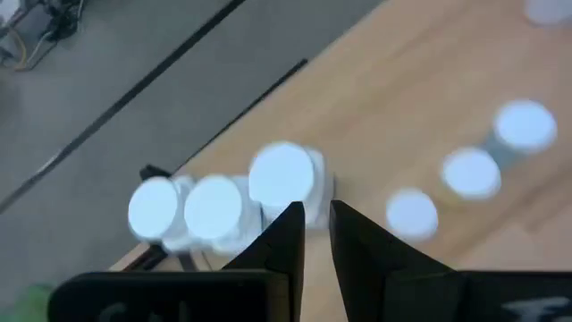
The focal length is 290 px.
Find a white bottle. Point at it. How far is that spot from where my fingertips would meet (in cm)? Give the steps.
Where the fingertips would meet: at (315, 214), depth ≈ 11.0 cm
White bottle: at (155, 218), depth ≈ 17.7 cm
Forward = object depth − fingertip depth = 17.7 − 11.0 = 6.7 cm
Right of the fingertips ≈ -9.2 cm
Down from the fingertips ≈ 1.4 cm
Total distance = √(forward² + right² + down²) = √(6.7² + (-9.2)² + 1.4²) = 11.5 cm
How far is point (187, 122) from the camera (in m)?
1.46
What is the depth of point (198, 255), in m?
0.25
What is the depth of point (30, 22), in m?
2.09
